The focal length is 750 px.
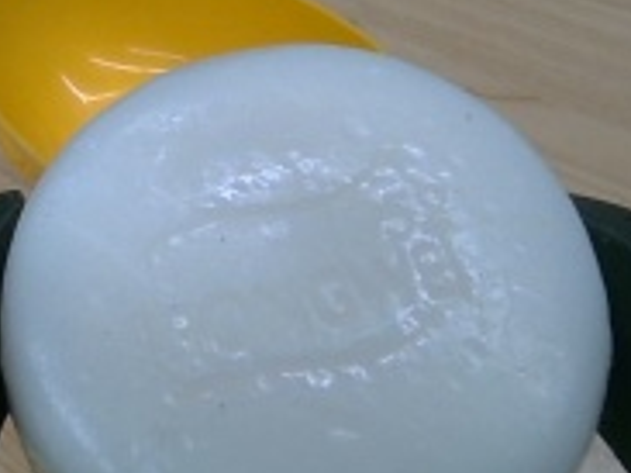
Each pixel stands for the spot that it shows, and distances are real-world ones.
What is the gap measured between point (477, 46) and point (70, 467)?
222 millimetres

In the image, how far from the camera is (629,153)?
0.24 m

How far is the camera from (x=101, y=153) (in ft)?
0.26

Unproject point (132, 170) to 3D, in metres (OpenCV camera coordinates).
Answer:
(-0.019, -0.007, 0.077)

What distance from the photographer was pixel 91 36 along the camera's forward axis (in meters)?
0.20

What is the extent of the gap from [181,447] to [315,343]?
0.051ft

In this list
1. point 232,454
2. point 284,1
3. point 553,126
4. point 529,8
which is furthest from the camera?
point 529,8

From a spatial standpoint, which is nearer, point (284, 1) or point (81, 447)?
point (81, 447)

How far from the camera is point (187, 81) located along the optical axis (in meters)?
0.08

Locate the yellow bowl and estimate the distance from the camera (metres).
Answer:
[139,36], 0.202 metres

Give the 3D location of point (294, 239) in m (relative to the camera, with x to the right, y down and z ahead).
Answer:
(-0.002, 0.000, 0.075)

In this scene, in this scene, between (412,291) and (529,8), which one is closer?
(412,291)

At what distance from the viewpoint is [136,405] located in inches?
2.72

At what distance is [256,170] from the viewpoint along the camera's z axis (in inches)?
3.05

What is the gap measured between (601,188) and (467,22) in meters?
0.07

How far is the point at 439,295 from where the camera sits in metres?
0.07

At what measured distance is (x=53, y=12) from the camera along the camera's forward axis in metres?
0.19

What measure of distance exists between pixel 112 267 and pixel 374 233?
0.086 ft
